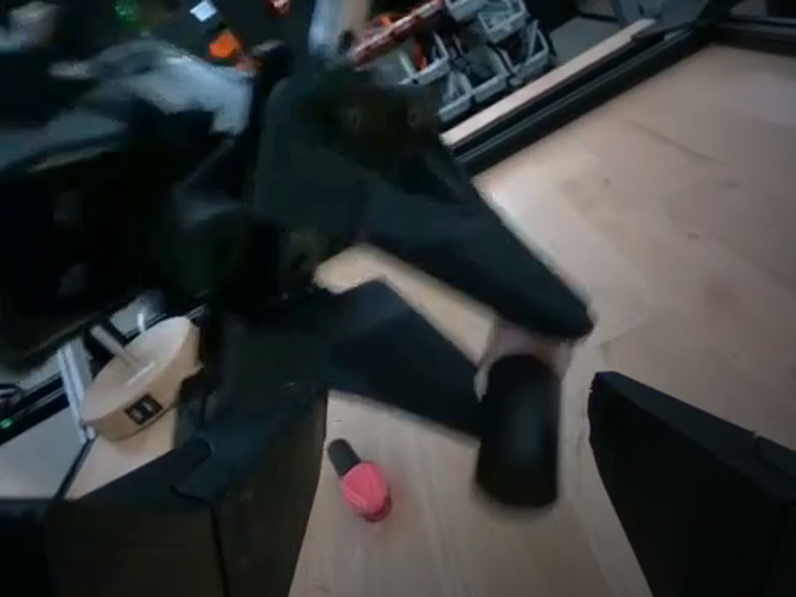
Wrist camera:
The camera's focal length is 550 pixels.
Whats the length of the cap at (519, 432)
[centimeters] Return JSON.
{"result_cm": 2.9}
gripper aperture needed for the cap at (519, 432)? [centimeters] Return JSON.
{"result_cm": 1.5}
